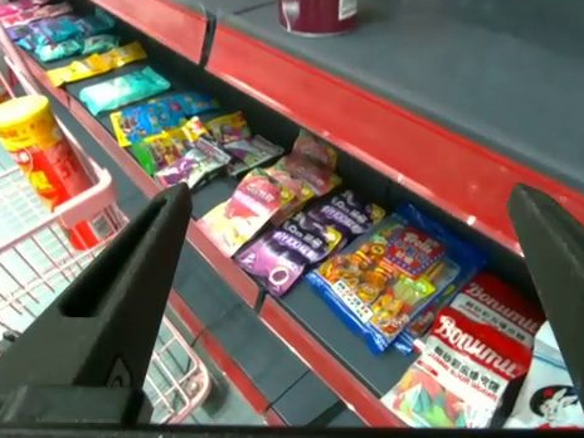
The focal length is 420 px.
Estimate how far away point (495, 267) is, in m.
0.658
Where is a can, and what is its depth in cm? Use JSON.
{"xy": [315, 5], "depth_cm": 29.4}
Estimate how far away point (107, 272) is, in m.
0.090
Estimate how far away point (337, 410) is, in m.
0.907
